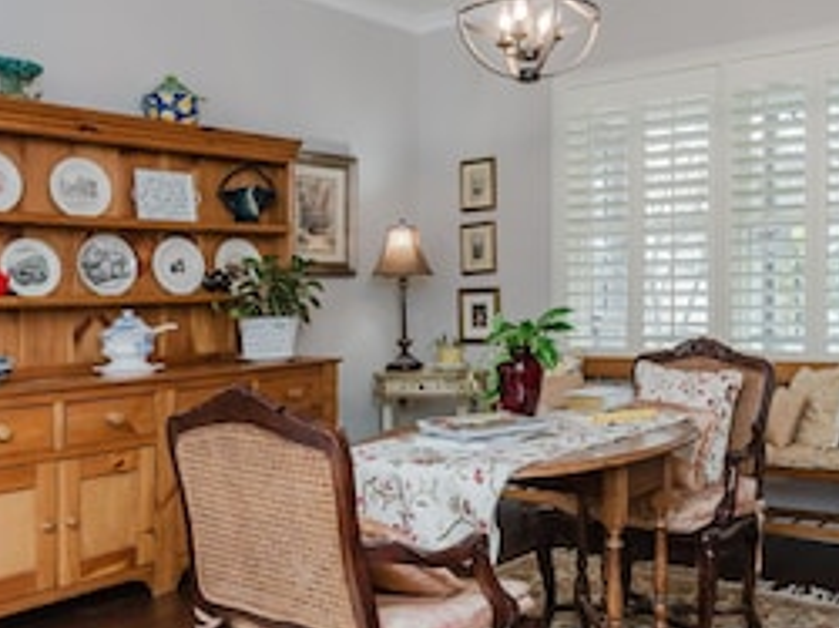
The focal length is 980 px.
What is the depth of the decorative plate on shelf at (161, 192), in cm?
444.9
